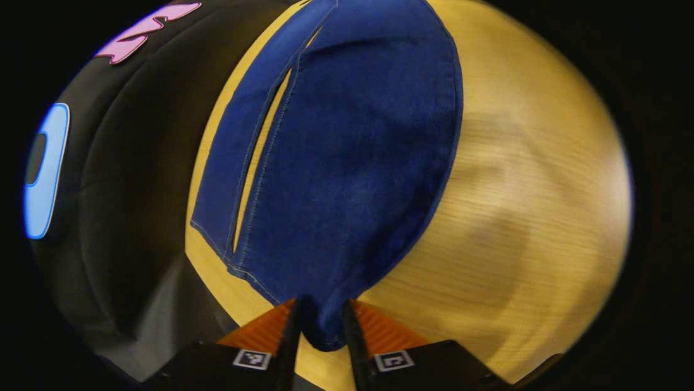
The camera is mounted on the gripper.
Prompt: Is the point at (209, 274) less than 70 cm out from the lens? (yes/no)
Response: yes

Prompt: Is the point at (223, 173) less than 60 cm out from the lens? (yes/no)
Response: yes

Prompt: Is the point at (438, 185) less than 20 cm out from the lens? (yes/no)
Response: yes

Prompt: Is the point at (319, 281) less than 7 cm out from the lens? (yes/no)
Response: no

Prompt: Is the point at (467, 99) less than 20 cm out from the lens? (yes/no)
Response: yes

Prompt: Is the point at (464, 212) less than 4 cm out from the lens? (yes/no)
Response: no

